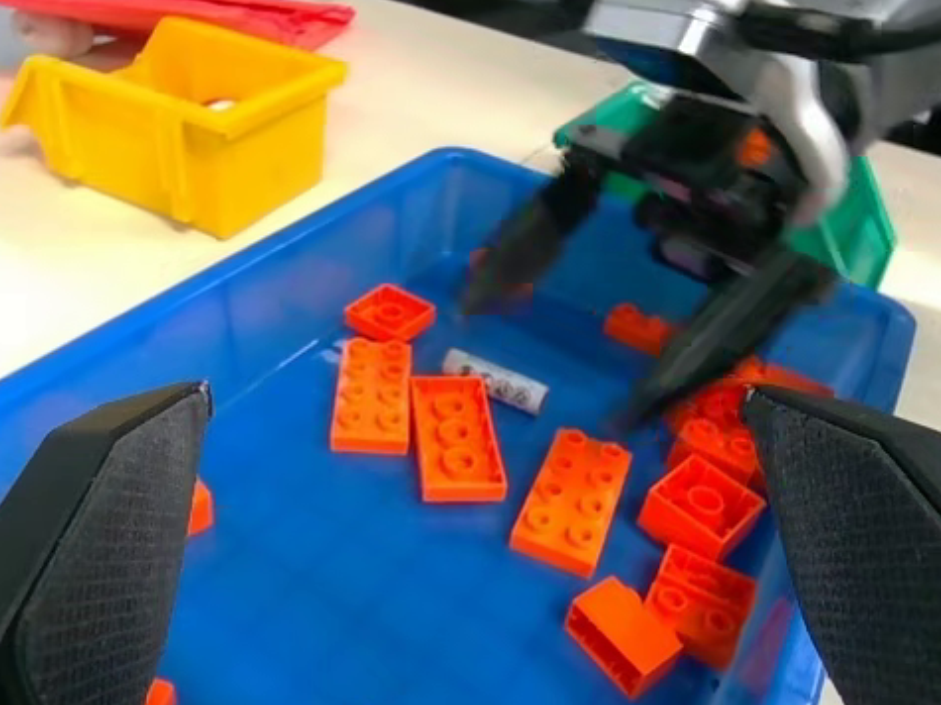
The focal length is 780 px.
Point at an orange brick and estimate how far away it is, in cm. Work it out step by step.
Location: (571, 505)
Opposite edges: (533, 486), (612, 516)
Span in the image = sqrt((612 - 533)**2 + (516 - 486)**2) = 85 px
Actual span ~ 3.0 cm
Depth = focal length * actual span / span in the image = 780 * 3.0 / 85 = 27.5 cm
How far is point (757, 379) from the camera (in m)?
0.342
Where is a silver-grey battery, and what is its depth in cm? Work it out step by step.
Location: (510, 387)
Opposite edges: (443, 359), (544, 402)
Span in the image = sqrt((544 - 443)**2 + (402 - 359)**2) = 110 px
Actual span ~ 4.8 cm
Depth = focal length * actual span / span in the image = 780 * 4.8 / 110 = 34.0 cm
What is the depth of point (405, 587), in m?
0.260
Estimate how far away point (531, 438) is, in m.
0.320
